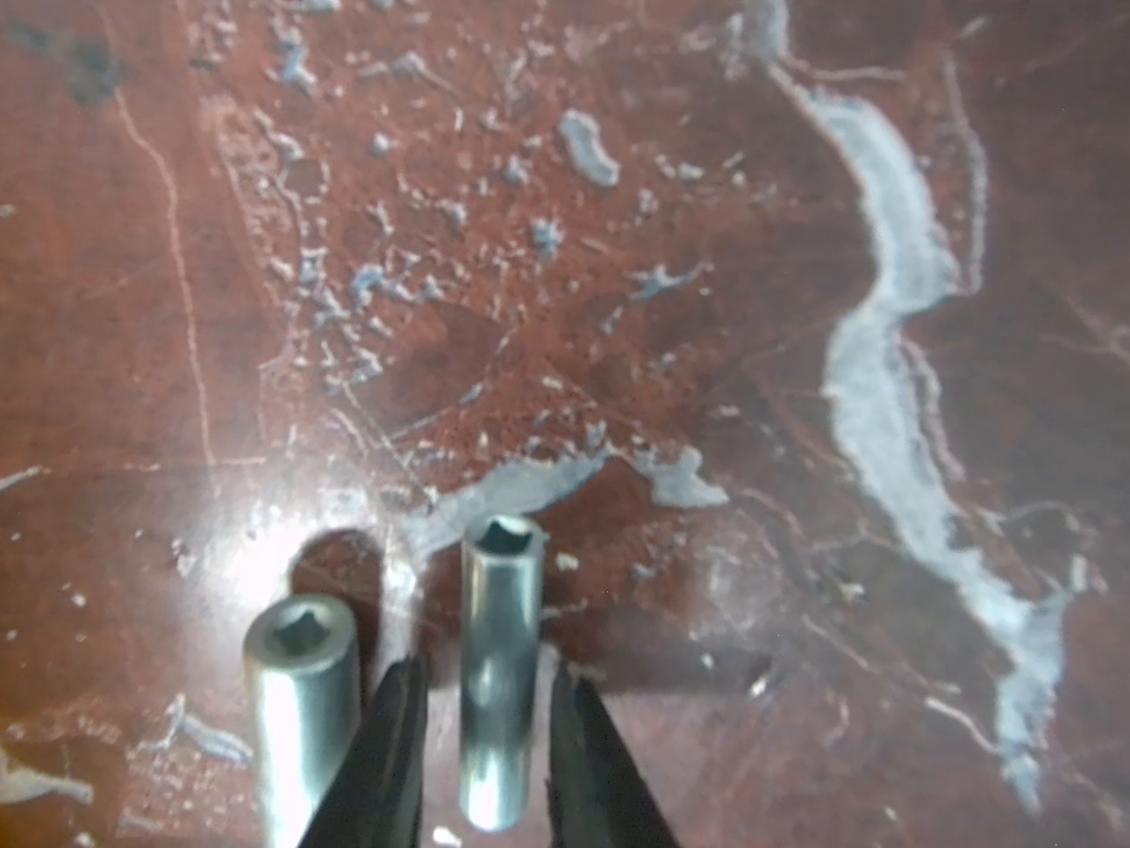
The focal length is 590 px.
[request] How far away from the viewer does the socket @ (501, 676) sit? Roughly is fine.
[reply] The socket @ (501, 676) sits about 9 centimeters away.
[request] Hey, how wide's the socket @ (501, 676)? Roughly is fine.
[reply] Something like 1 centimeter.
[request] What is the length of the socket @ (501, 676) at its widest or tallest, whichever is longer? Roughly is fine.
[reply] I'd say 5 centimeters.
